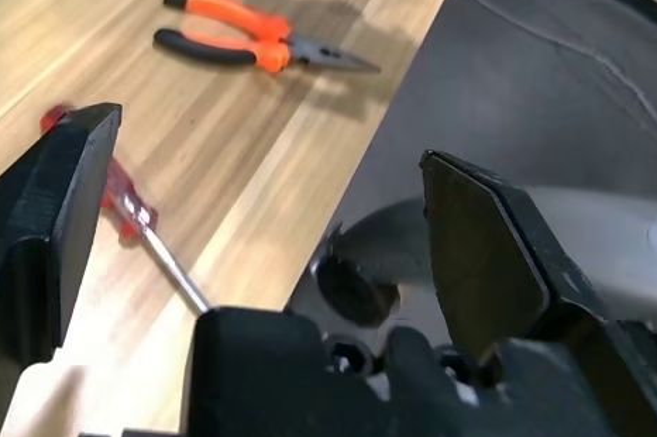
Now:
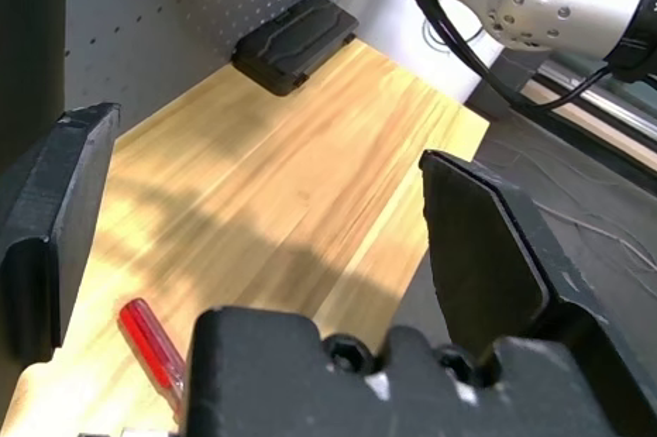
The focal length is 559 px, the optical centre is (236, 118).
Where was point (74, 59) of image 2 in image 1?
out of view
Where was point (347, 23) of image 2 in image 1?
out of view
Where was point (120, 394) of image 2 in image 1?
hidden
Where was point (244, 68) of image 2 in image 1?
out of view
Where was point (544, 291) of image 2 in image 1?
on the gripper
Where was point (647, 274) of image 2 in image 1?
[618, 88]
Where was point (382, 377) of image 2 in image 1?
on the gripper
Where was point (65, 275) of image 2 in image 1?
on the gripper
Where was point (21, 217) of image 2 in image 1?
on the gripper
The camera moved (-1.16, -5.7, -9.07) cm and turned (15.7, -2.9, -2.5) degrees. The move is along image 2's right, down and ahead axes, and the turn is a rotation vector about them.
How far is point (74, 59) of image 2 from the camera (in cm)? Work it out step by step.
Same point in image 1: out of view, so can't triangulate
Depth by eye: about 37.7 cm
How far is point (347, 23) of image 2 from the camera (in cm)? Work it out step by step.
Same point in image 1: out of view, so can't triangulate
Depth by eye: about 74.1 cm
